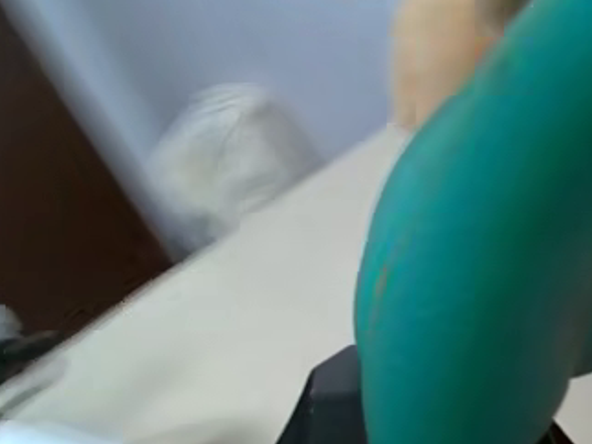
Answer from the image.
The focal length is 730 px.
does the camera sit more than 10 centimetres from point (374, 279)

no

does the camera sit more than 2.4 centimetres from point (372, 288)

yes

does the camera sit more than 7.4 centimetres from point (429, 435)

no

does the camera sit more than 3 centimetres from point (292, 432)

yes

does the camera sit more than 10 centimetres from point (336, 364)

no

